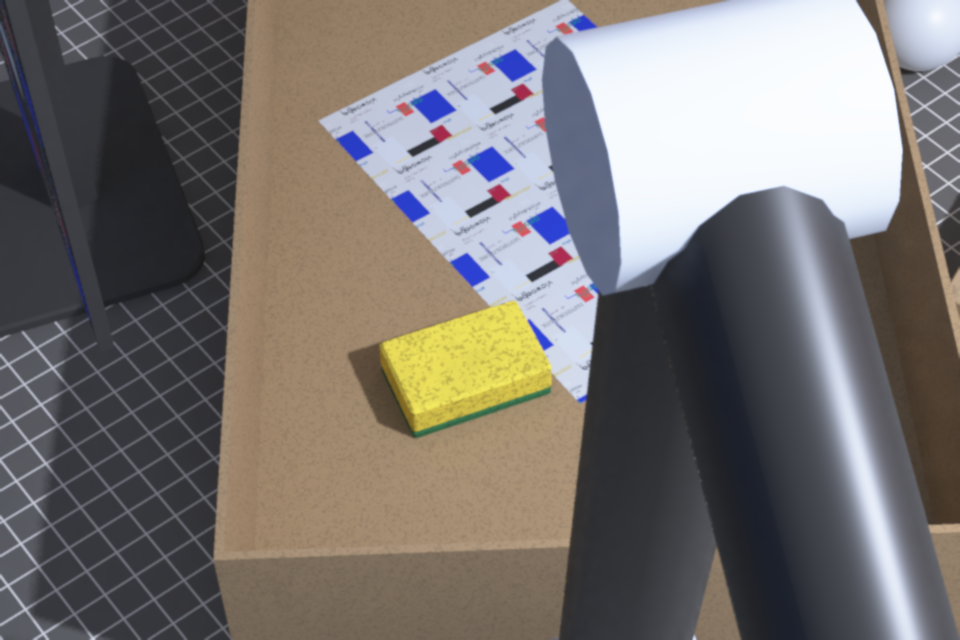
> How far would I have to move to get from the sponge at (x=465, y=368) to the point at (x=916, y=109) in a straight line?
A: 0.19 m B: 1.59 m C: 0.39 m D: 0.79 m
C: 0.39 m
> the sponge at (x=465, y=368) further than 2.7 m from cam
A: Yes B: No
B: No
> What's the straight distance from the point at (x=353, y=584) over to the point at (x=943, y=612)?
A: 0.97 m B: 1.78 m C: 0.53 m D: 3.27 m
C: 0.53 m
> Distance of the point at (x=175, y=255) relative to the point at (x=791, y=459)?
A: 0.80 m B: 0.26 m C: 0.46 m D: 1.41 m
A: 0.80 m
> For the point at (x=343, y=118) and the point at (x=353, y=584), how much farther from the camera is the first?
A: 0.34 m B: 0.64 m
A: 0.34 m
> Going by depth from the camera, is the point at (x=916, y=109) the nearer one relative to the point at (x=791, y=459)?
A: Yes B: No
B: No
